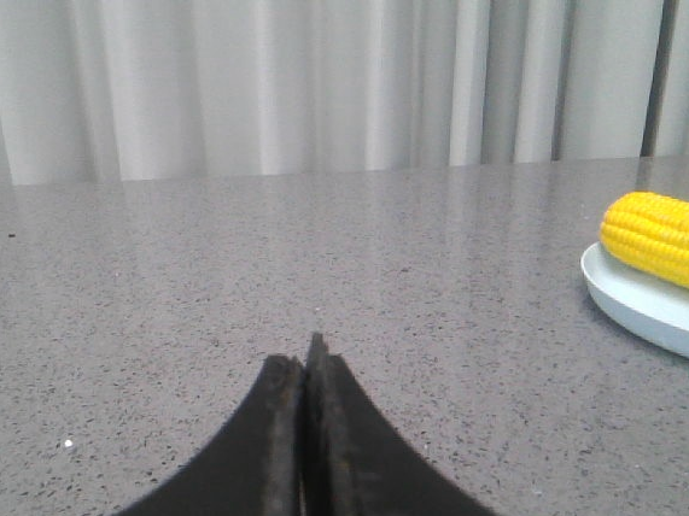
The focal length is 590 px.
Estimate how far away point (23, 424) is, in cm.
27.1
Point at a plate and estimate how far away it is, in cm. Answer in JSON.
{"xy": [640, 289], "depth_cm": 37.6}
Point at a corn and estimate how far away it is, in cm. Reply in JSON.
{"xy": [646, 226], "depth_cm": 36.5}
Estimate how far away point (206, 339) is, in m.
0.339
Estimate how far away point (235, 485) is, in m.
0.072
